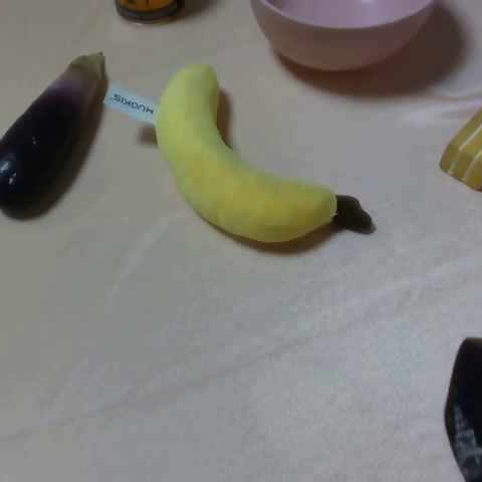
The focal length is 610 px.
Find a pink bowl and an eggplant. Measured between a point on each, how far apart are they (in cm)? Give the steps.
Pink bowl: pixel (339, 34), depth: about 42.6 cm
Eggplant: pixel (39, 136), depth: about 43.8 cm
Offset across the image: about 22.2 cm
Depth offset = 43.8 - 42.6 = 1.2 cm
Straight-line distance = sqrt(offset across the image^2 + depth offset^2) = sqrt(22.2^2 + 1.2^2) = 22.2 cm
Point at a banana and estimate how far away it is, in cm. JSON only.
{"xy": [234, 171], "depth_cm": 39.6}
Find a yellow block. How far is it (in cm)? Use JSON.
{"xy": [470, 151], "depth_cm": 41.3}
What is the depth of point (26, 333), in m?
0.397
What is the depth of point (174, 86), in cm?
44.7
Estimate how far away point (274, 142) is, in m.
0.464
